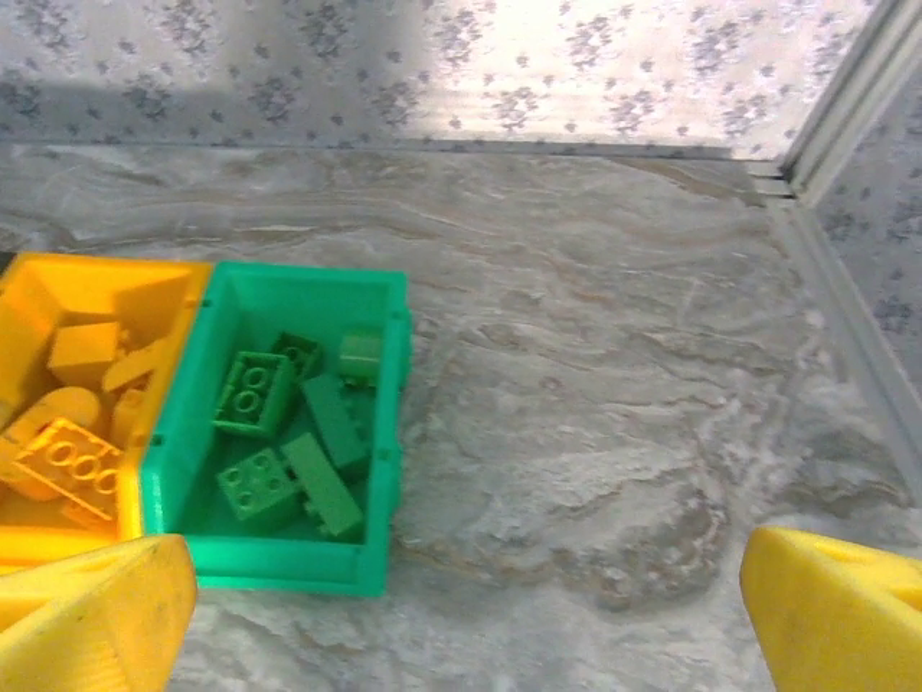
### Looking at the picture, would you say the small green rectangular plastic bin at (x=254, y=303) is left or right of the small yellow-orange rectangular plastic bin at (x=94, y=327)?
Right

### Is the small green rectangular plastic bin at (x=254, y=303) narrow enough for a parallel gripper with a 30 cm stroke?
Yes

